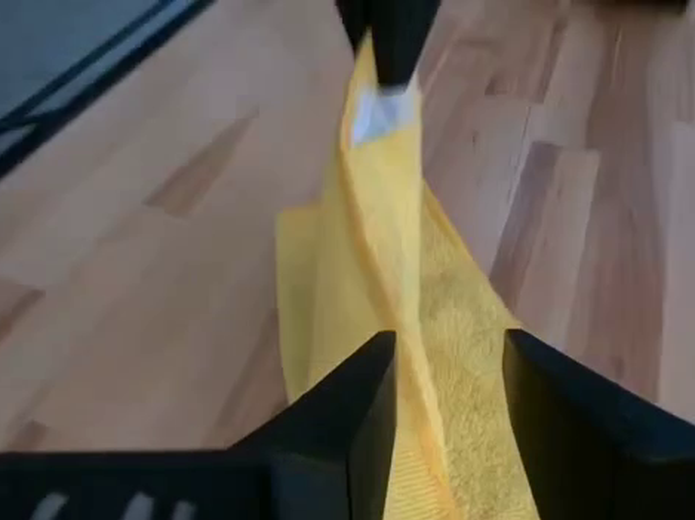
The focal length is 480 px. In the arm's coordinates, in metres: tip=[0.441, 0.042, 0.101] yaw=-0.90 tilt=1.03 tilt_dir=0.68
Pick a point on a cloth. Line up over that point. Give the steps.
Cloth: pixel (455, 468)
Where the gripper would land: (439, 479)
Error right in the picture ≈ 0.007 m
Error up in the picture ≈ 0.005 m
Picture right, in the arm's axes = (cos(yaw), sin(yaw)) = (cos(-0.90), sin(-0.90)) = (0.622, -0.783)
Picture up, in the arm's axes = (-sin(yaw), cos(yaw)) = (0.783, 0.622)
Move = error right * picture right + error up * picture up = 0.007 * (0.622, -0.783) + 0.005 * (0.783, 0.622) = (0.008, -0.002) m
Target = tip + move = (0.441, 0.042) + (0.008, -0.002) = (0.449, 0.040) m
Distance to move = sqrt(0.008^2 + (-0.002)^2) = 0.008 m
Lined up before the move (within 0.02 m)? 0.008 < 0.02, so yes
